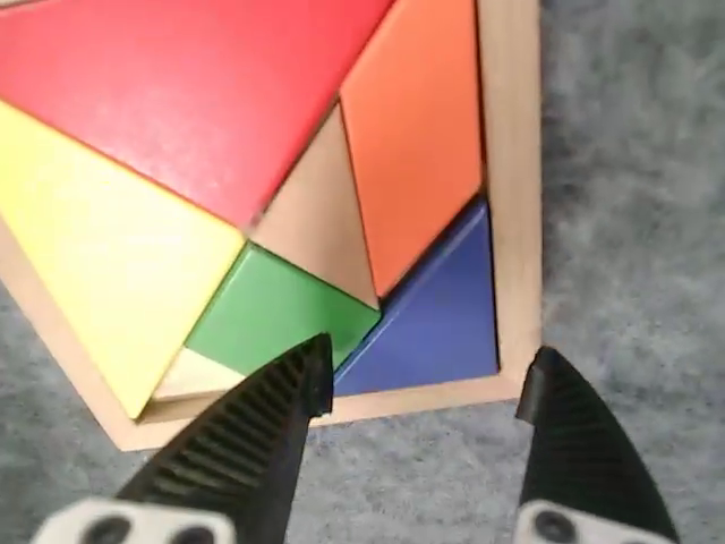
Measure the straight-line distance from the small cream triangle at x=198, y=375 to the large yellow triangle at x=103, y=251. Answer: 4.4 cm.
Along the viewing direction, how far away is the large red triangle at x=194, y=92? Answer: 9.5 cm.
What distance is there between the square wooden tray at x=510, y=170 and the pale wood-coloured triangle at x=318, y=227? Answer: 4.1 cm.
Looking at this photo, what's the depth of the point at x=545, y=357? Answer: 11.4 cm.
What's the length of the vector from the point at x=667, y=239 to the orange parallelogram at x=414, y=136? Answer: 6.8 cm.
